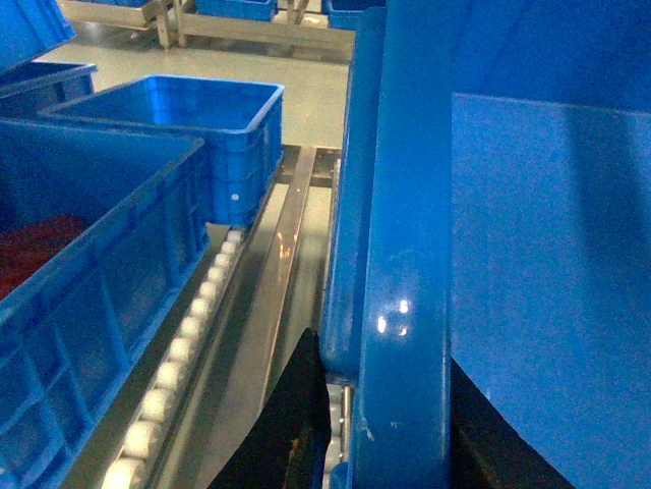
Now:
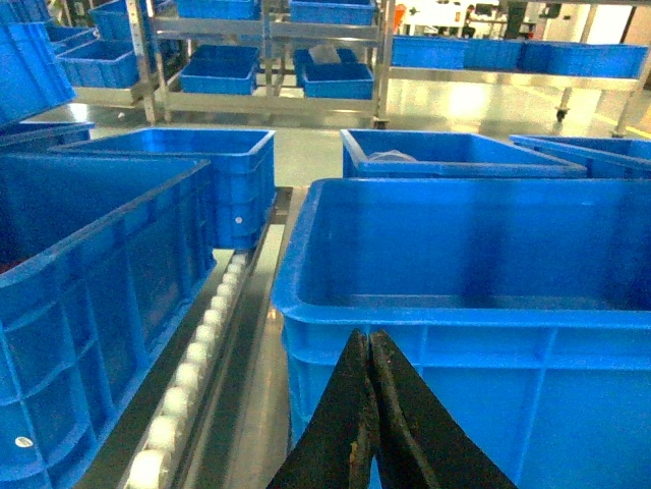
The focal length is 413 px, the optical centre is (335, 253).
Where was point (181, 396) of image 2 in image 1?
[159, 400]
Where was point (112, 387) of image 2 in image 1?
[89, 398]
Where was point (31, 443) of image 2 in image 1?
[3, 471]
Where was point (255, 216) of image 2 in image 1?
[253, 191]
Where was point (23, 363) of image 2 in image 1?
out of view
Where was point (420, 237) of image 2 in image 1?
hidden
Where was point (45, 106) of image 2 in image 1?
[41, 50]
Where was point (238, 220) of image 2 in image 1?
[235, 197]
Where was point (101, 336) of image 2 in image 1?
[75, 357]
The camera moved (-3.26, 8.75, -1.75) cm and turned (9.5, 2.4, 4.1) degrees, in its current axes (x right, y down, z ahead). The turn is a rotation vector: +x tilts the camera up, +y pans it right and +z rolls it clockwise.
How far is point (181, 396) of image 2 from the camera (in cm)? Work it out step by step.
Same point in image 1: (159, 400)
Lens distortion: small
With the camera's turn undone = (159, 400) rotated by (-9.5, -2.4, -4.1) degrees = (137, 501)
Shift in y = 501 - 396 = 105 px
Pixels from centre = 501 - 253 = 248 px
Depth = (focal length · move down - pixels from centre · move ahead) / shift = (413 · 8.75 - 248 · (-1.75)) / 105 = (3613.75 - (-434)) / 105 = 4047.75 / 105 = 38.5 cm
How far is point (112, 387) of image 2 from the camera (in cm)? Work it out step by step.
Same point in image 1: (89, 398)
Lens distortion: small
With the camera's turn undone = (89, 398) rotated by (-9.5, -2.4, -4.1) degrees = (58, 506)
Shift in y = 506 - 387 = 119 px
Pixels from centre = 506 - 253 = 253 px
Depth = (focal length · move down - pixels from centre · move ahead) / shift = (413 · 8.75 - 253 · (-1.75)) / 119 = (3613.75 - (-442.75)) / 119 = 4056.5 / 119 = 34.1 cm
